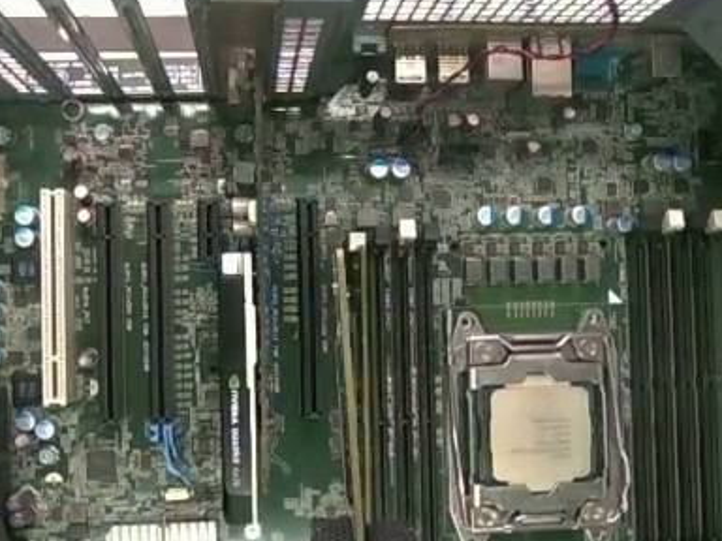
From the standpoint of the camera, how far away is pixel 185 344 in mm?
304

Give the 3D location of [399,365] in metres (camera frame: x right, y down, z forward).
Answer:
(0.016, 0.040, 0.316)

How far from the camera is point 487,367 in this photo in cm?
31.7

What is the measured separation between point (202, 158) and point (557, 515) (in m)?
0.21

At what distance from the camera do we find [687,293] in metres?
0.33

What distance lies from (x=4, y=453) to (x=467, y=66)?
24.1 cm

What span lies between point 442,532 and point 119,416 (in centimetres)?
14.4

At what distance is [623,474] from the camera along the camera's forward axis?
326 millimetres

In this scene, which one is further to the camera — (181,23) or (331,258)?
(331,258)

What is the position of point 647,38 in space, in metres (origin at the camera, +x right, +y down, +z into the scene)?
(0.116, -0.095, 0.309)

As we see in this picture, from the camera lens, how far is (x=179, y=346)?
0.30m

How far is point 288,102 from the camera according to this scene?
0.32m

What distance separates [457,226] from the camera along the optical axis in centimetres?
32.4

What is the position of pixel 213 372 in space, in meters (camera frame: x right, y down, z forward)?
(-0.061, 0.042, 0.304)

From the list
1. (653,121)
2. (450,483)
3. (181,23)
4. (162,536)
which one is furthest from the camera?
(653,121)

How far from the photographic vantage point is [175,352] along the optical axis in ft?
0.99

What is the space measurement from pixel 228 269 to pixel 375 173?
0.09 m

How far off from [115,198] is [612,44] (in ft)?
0.71

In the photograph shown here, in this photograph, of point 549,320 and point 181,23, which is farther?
point 549,320

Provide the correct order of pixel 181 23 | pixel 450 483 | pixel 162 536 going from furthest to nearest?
1. pixel 450 483
2. pixel 162 536
3. pixel 181 23

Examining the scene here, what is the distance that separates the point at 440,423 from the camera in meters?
0.32

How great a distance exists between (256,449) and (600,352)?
0.16 meters

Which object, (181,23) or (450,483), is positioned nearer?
(181,23)
